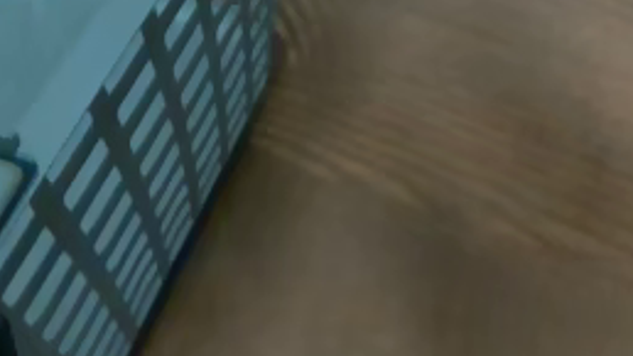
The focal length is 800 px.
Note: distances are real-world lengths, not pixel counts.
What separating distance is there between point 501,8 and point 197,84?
29.2 cm

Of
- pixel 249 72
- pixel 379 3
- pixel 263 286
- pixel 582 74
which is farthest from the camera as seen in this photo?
pixel 379 3

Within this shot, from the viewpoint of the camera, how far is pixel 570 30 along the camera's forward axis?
1.830ft

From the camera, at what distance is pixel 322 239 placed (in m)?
0.500

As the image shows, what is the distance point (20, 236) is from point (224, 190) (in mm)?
267

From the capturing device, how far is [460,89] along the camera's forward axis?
0.540m

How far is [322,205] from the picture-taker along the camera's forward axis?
0.510 meters

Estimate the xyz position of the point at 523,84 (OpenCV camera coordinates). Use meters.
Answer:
(0.144, -0.064, 0.540)

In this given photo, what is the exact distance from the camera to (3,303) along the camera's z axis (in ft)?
0.861

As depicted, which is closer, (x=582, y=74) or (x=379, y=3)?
(x=582, y=74)

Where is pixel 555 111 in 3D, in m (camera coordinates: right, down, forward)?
(0.163, -0.045, 0.529)

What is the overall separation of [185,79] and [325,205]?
0.608 ft

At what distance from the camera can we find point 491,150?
20.46 inches

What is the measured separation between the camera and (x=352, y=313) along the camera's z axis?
48.0cm

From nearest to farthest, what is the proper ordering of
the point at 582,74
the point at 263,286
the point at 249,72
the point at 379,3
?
the point at 249,72 < the point at 263,286 < the point at 582,74 < the point at 379,3

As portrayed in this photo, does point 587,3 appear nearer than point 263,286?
No

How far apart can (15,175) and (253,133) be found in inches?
12.83

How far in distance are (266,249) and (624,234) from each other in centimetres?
22.2

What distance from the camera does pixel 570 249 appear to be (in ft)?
1.600

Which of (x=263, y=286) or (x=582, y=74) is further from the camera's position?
(x=582, y=74)

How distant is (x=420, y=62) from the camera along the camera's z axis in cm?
55.2

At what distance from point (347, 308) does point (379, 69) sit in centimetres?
16.8

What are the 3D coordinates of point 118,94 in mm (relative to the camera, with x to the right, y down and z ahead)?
(-68, -30, 283)
